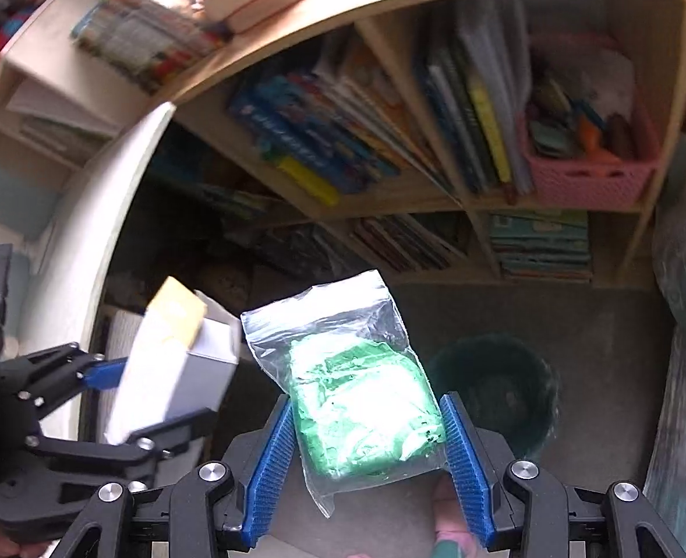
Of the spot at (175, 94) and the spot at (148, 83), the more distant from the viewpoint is the spot at (148, 83).
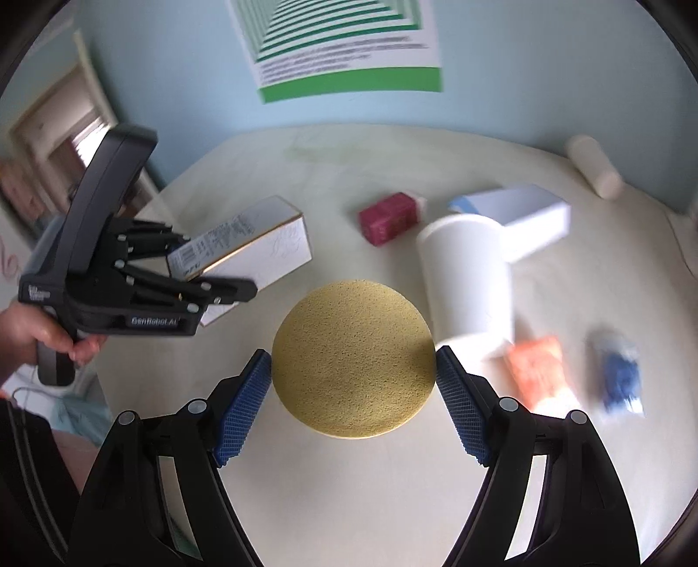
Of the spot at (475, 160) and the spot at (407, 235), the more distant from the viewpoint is the spot at (475, 160).
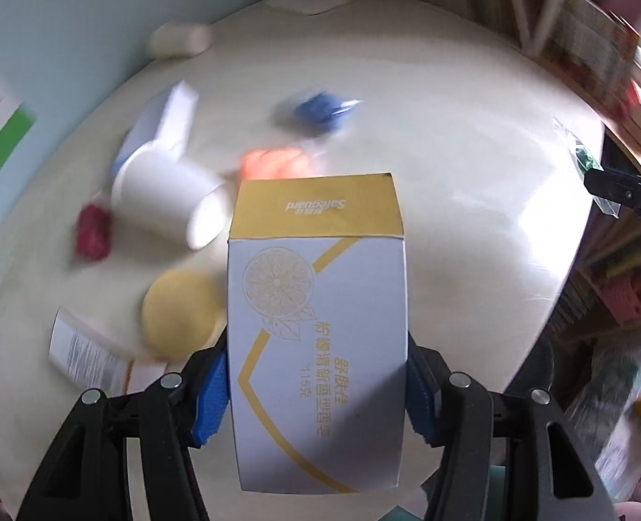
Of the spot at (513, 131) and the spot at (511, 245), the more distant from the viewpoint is the spot at (513, 131).
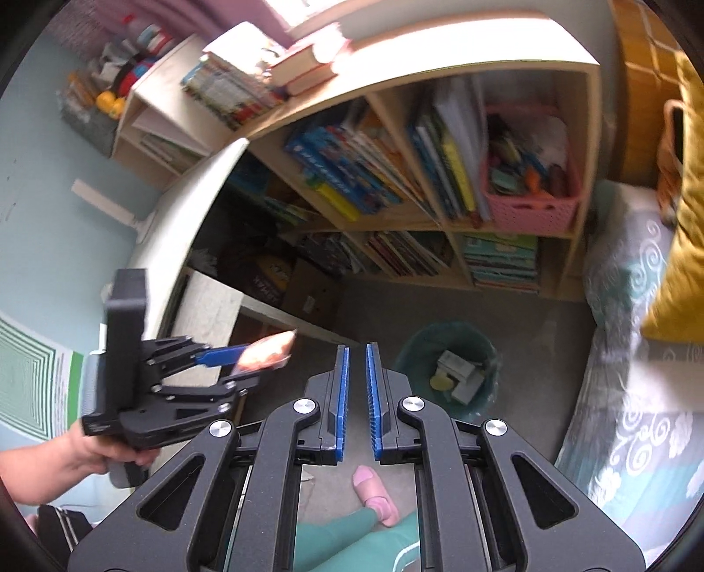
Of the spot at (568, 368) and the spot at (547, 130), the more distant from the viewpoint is the spot at (568, 368).
